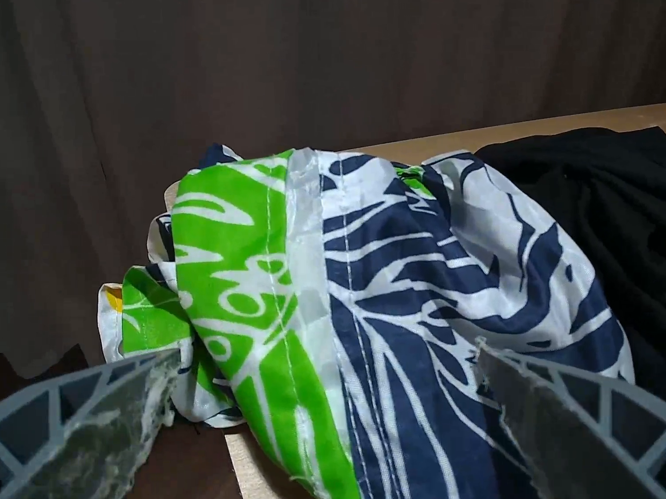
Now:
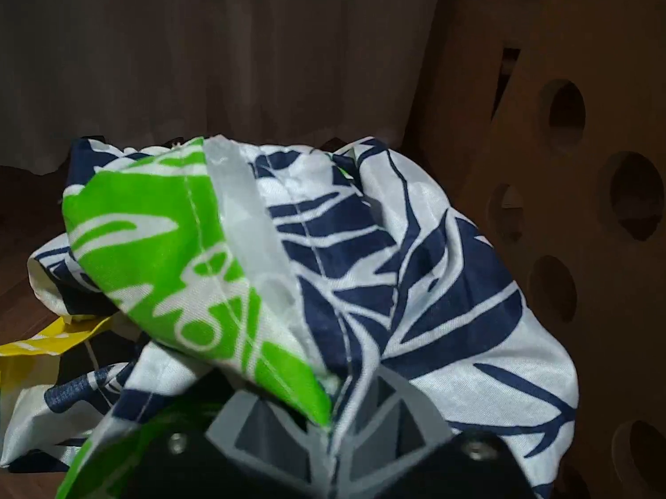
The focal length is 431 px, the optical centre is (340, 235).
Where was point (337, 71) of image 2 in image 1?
hidden
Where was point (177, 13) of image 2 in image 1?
[51, 253]
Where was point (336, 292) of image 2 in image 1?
moved
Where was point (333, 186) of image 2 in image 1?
moved
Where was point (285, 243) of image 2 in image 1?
moved
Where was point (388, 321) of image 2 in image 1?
moved
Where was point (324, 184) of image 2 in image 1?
moved
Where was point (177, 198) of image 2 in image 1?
moved
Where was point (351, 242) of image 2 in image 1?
moved
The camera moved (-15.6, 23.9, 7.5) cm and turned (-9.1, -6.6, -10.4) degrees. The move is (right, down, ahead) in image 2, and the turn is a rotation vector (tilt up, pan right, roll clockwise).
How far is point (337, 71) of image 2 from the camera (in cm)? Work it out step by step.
Match in image 1: hidden, so can't triangulate
Depth by eye ≈ 99.5 cm
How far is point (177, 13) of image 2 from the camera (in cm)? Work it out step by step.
Match in image 1: (51, 253)
Lens distortion: too large to triangulate
Depth by eye ≈ 80.7 cm
